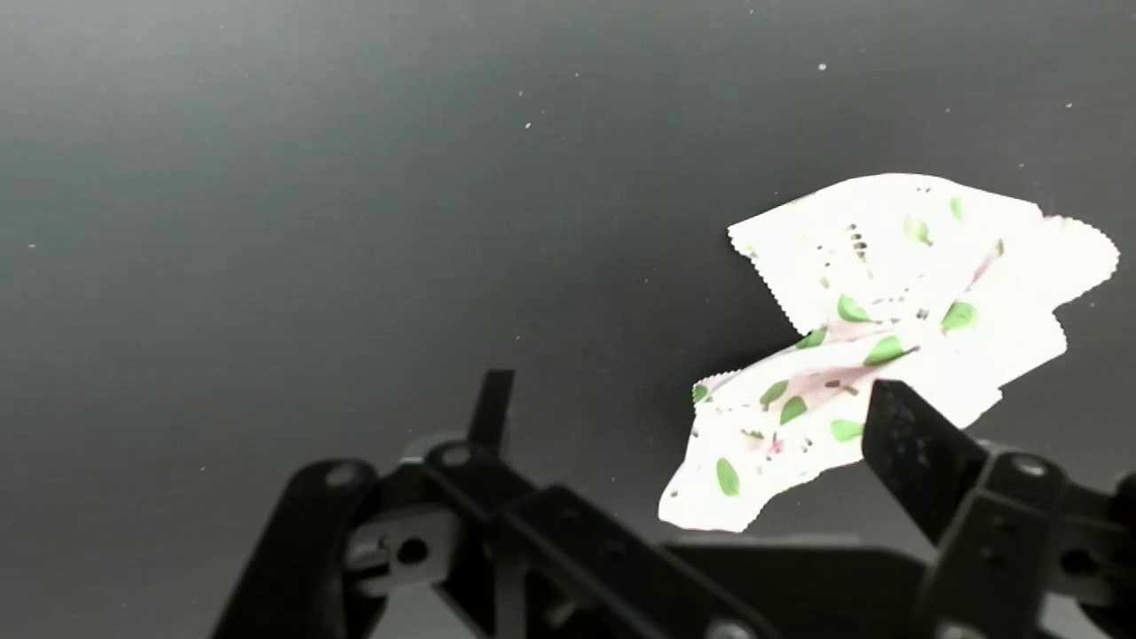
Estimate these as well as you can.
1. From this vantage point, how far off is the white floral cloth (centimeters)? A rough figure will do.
Somewhere near 25 centimeters.
